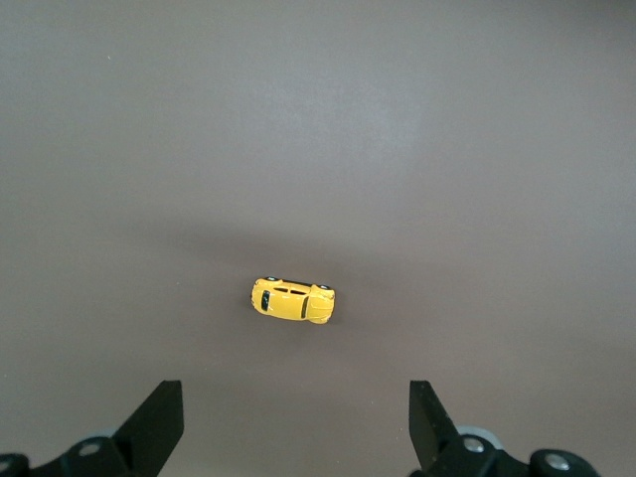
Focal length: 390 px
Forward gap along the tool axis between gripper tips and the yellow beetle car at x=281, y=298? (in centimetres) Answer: 30.6
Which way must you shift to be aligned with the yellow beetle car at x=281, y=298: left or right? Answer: left
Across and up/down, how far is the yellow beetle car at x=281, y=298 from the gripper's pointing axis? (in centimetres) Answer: 3.8 to the left; 3.3 down
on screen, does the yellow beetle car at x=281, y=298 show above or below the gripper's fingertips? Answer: above
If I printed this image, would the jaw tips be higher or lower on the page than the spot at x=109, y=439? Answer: higher
